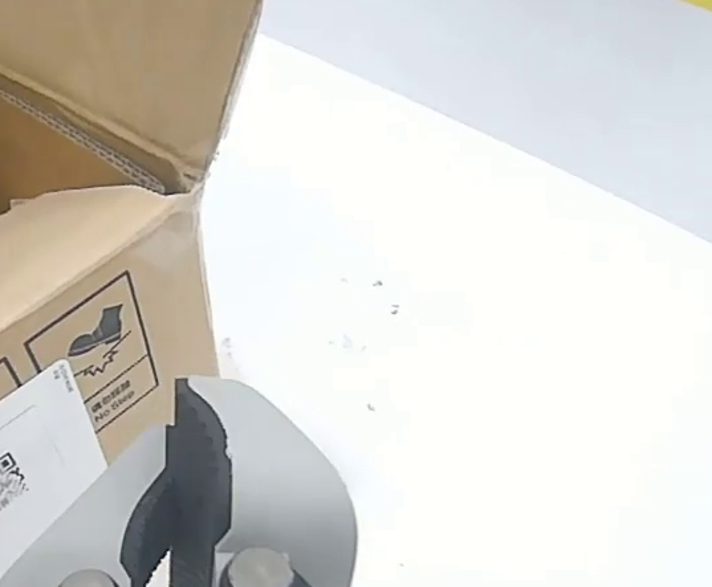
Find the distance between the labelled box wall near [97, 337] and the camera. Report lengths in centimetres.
16 cm
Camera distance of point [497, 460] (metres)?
0.30 m
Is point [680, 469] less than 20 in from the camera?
yes
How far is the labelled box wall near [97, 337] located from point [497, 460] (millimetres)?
206 mm
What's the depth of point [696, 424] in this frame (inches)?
13 in
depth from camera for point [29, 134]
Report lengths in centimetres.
20 cm
